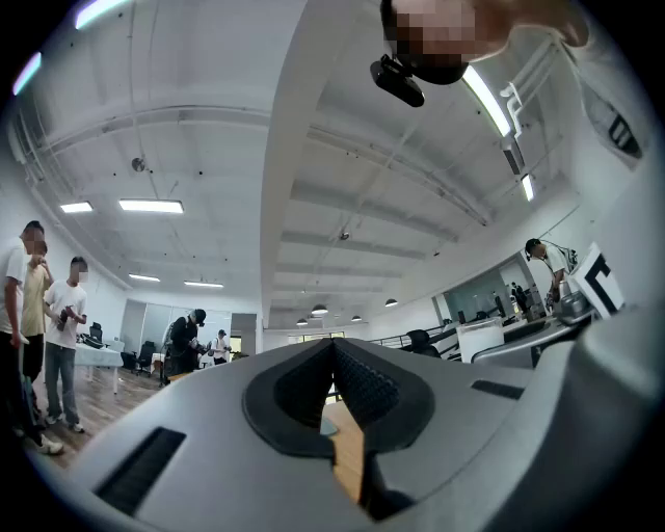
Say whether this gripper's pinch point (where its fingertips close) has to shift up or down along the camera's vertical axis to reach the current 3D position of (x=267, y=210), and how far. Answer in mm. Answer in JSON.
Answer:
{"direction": "up", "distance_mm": 484}

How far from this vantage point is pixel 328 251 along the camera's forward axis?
15.152 ft

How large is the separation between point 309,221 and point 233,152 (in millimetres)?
2213

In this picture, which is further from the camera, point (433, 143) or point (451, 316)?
point (451, 316)

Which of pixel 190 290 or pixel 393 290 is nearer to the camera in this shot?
pixel 190 290

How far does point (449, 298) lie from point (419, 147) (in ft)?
24.02

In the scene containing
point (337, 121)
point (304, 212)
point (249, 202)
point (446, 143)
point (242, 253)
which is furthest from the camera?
point (242, 253)

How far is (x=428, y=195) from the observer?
10.250 ft

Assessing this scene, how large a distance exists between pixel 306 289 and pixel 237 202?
4.85 m

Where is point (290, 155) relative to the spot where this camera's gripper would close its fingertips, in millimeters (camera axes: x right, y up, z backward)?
(-261, 719, -722)

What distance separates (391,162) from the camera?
86.81 inches

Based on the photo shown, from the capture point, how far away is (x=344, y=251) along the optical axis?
5049 mm

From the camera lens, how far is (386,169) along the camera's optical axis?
2.36 meters

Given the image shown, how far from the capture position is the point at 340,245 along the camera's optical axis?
4619mm

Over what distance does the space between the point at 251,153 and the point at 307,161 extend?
90.1cm

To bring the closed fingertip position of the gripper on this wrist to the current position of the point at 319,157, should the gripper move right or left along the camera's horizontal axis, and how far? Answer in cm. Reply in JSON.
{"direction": "left", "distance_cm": 20.7}

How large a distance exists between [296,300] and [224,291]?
348.2cm

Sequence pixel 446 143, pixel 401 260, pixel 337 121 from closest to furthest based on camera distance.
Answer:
pixel 337 121, pixel 446 143, pixel 401 260

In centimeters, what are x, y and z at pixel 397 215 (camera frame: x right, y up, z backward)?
(165.9, 122.6, -370.6)

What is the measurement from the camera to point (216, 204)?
2748 millimetres

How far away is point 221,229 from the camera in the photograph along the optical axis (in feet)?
11.14

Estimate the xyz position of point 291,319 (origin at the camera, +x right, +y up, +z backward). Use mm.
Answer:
(-2143, -2960, -7937)

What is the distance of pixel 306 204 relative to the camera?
3.24m

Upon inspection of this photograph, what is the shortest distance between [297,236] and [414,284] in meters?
5.57

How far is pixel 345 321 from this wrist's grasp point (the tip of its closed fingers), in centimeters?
903.4

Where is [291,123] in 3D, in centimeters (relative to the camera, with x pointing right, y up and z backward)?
(-21.7, 76.1, -66.3)

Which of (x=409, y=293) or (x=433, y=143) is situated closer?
(x=433, y=143)
